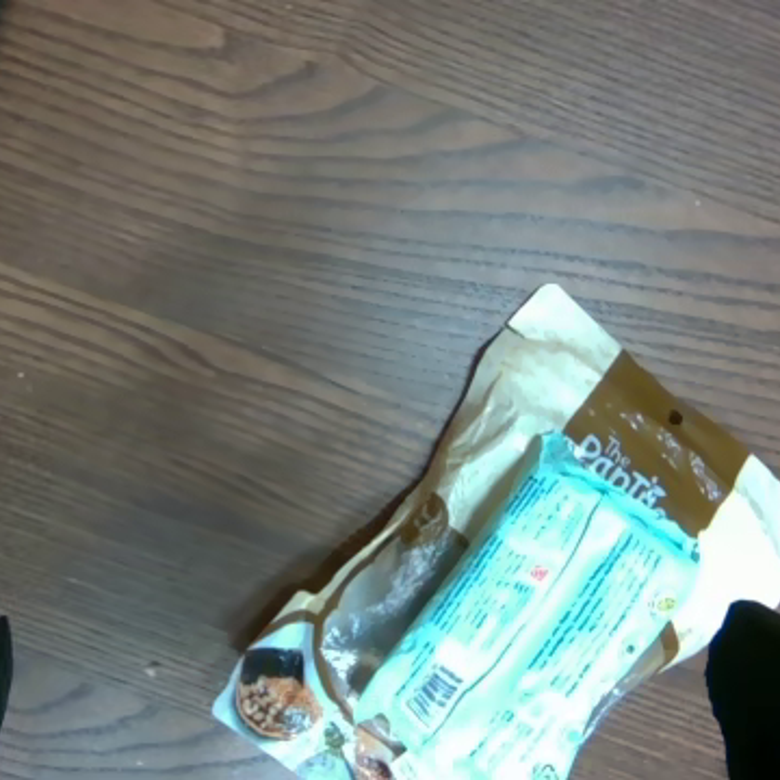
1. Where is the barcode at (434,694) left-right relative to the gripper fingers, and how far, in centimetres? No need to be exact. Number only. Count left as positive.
-4
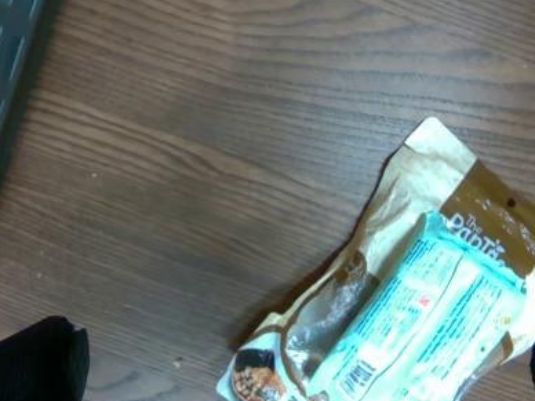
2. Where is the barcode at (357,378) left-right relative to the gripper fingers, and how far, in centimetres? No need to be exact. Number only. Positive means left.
-4
